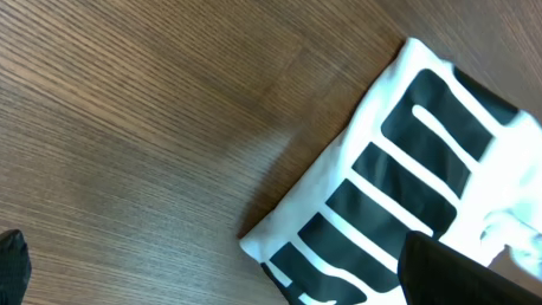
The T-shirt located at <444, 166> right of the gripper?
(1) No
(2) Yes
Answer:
(2) Yes
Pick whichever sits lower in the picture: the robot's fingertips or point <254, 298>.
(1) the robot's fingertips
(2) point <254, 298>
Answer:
(2) point <254, 298>
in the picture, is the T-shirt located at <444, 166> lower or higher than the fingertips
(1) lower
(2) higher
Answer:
(2) higher
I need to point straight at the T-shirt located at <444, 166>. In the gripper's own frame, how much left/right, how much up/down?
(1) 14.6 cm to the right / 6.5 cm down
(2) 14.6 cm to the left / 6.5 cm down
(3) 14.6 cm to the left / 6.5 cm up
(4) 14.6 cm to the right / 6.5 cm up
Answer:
(1) 14.6 cm to the right / 6.5 cm down
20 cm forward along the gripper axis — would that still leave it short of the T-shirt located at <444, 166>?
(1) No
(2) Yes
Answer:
(1) No
